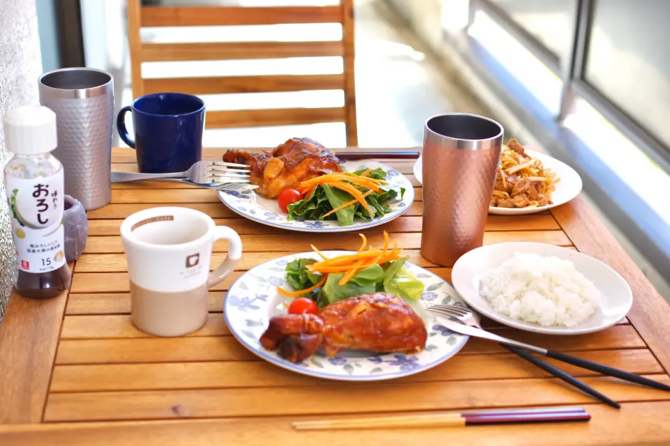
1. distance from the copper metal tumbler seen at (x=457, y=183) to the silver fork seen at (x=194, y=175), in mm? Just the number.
355
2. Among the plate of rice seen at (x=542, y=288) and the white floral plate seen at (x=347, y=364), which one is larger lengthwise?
white floral plate
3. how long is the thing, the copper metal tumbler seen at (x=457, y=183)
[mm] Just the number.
155
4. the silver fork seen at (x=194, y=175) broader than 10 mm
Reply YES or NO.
YES
